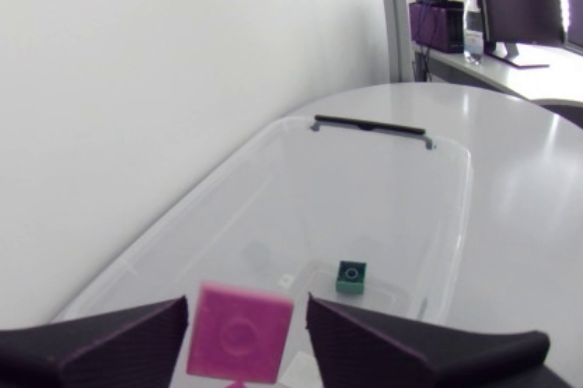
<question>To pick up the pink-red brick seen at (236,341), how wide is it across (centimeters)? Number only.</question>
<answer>3.0</answer>
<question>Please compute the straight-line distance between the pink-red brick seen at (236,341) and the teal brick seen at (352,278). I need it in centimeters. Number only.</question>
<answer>26.2</answer>
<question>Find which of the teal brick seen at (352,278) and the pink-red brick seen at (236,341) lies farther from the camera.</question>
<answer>teal brick</answer>
